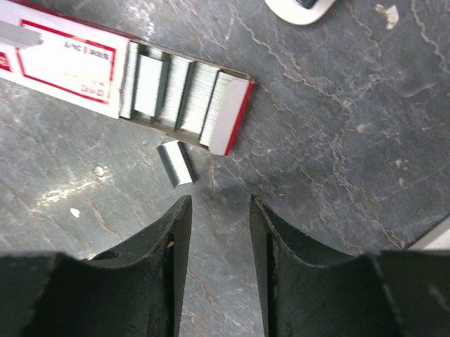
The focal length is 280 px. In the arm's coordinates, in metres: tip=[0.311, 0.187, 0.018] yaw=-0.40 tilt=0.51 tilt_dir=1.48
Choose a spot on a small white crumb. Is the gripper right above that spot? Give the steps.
Small white crumb: at (391, 13)
Going straight down, the gripper lands at: (222, 195)
Gap right in the picture ≈ 0.068 m
Gap up in the picture ≈ 0.090 m
Picture right, in the arm's axes = (cos(yaw), sin(yaw)) = (cos(-0.40), sin(-0.40)) = (0.921, -0.389)
Picture up, in the arm's axes = (-sin(yaw), cos(yaw)) = (0.389, 0.921)
Move = gap right × picture right + gap up × picture up = 0.068 × (0.921, -0.389) + 0.090 × (0.389, 0.921) = (0.098, 0.056) m
Goal = tip + move = (0.311, 0.187) + (0.098, 0.056) = (0.409, 0.243) m
Length of the move = √(0.098² + 0.056²) = 0.113 m
Lined up (within 0.02 m)? 0.113 ≥ 0.02, so no
